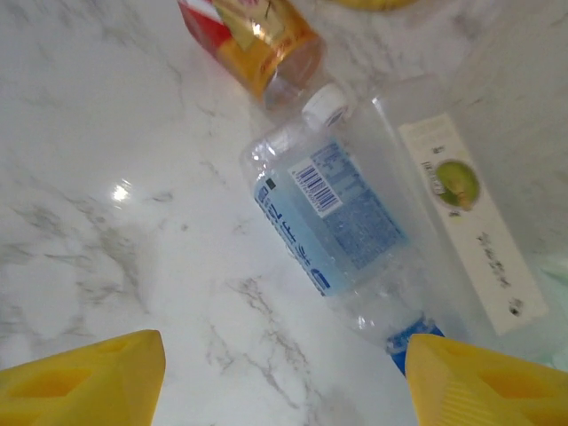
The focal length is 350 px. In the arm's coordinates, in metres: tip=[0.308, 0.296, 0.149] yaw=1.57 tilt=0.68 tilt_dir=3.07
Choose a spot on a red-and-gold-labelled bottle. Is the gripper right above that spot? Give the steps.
Red-and-gold-labelled bottle: pixel (257, 35)
Going straight down, the gripper lands at: (273, 322)
Gap right in the picture ≈ -0.014 m
Gap up in the picture ≈ 0.168 m
Picture right, in the arm's axes = (cos(yaw), sin(yaw)) = (cos(1.57), sin(1.57)) = (0.001, 1.000)
Picture up, in the arm's axes = (-sin(yaw), cos(yaw)) = (-1.000, 0.001)
Move = gap right · picture right + gap up · picture up = -0.014 · (0.001, 1.000) + 0.168 · (-1.000, 0.001) = (-0.168, -0.014) m
Target = tip + move = (0.308, 0.296) + (-0.168, -0.014) = (0.140, 0.282) m
Length of the move = √((-0.168)² + (-0.014)²) = 0.169 m
Lined up (within 0.02 m)? 0.169 ≥ 0.02, so no
